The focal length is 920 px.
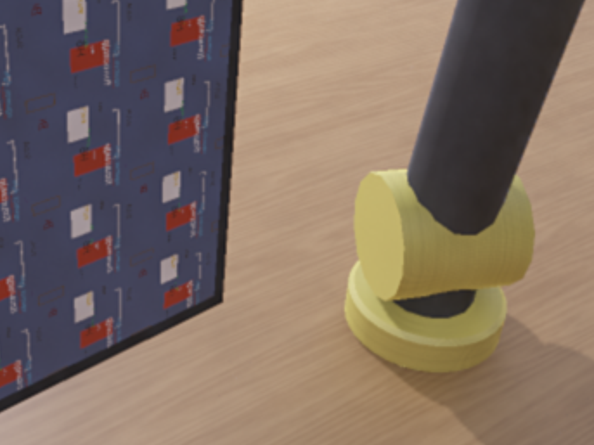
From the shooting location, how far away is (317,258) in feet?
2.770

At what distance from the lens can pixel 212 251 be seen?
1.948ft

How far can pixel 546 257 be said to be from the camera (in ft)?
2.891

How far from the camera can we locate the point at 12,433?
25.42 inches

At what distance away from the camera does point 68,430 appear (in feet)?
2.143

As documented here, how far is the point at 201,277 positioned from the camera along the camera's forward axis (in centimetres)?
59.9

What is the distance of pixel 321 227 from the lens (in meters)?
0.885

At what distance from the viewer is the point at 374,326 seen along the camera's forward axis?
73.1 cm

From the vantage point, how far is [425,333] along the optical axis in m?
0.721

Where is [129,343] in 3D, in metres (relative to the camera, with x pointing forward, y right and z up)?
(0.581, -0.106, -0.076)
